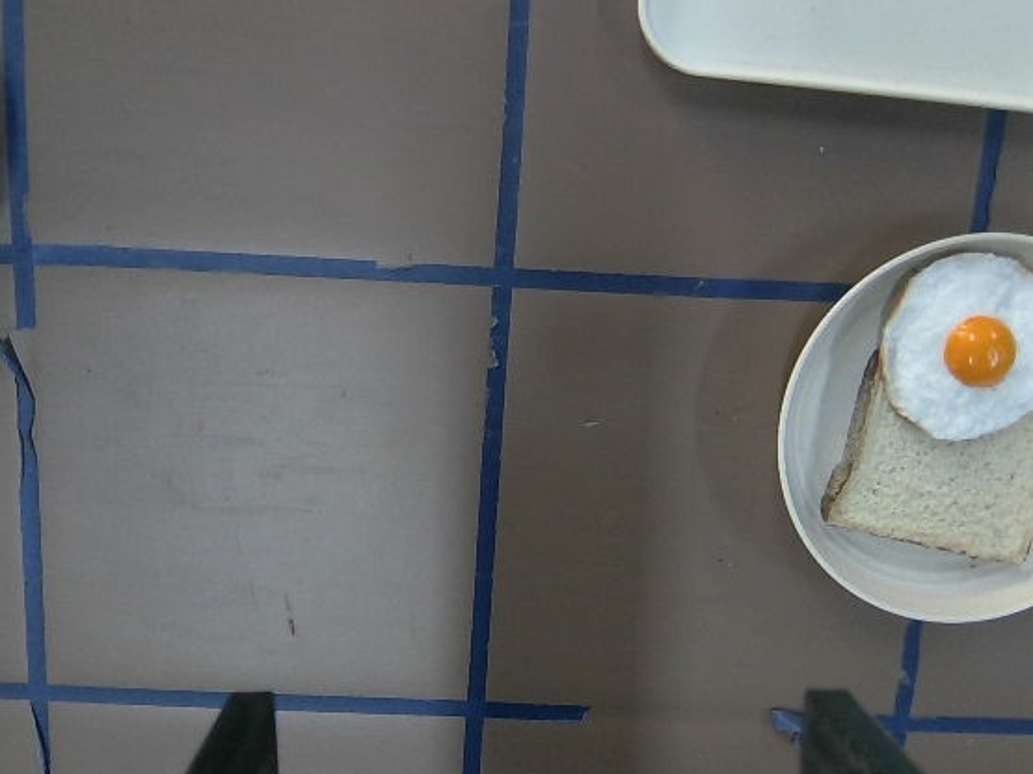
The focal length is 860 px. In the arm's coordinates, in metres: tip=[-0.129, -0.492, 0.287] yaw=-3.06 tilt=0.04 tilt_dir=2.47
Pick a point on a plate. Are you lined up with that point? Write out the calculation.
Plate: at (812, 454)
Where the gripper would land: (478, 437)
Offset right in the image ≈ 0.173 m
Offset up in the image ≈ -0.013 m
Image right, in the arm's axes = (cos(yaw), sin(yaw)) = (cos(-3.06), sin(-3.06)) = (-0.997, -0.082)
Image up, in the arm's axes = (-sin(yaw), cos(yaw)) = (0.082, -0.997)
Move = offset right * image right + offset up * image up = 0.173 * (-0.997, -0.082) + (-0.013) * (0.082, -0.997) = (-0.174, -0.001) m
Goal = tip + move = (-0.129, -0.492) + (-0.174, -0.001) = (-0.303, -0.493) m
Length of the move = sqrt((-0.174)^2 + (-0.001)^2) = 0.174 m
Lined up (within 0.02 m)? 0.174 >= 0.02, so no
